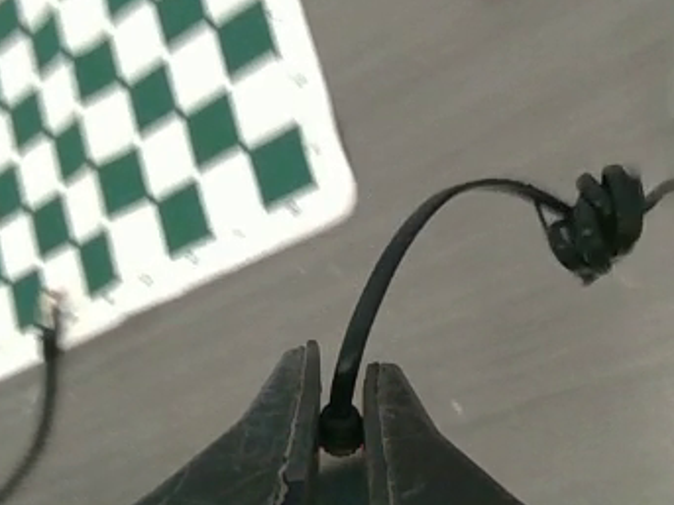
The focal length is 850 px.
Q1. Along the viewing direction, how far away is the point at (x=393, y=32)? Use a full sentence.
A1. The range from the camera to the point at (x=393, y=32) is 40.4 centimeters.

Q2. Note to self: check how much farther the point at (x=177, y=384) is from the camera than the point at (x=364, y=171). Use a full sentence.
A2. The point at (x=177, y=384) is more remote from the camera than the point at (x=364, y=171) by 6.9 centimeters.

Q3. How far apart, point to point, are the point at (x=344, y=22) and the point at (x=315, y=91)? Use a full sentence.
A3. The point at (x=344, y=22) and the point at (x=315, y=91) are 3.6 centimeters apart.

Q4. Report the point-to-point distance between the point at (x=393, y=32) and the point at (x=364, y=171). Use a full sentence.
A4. Measured point to point, the point at (x=393, y=32) and the point at (x=364, y=171) are 6.7 centimeters apart.

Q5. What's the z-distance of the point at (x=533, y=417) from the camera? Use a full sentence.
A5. From where the picture was taken, the point at (x=533, y=417) is about 35.9 centimeters away.

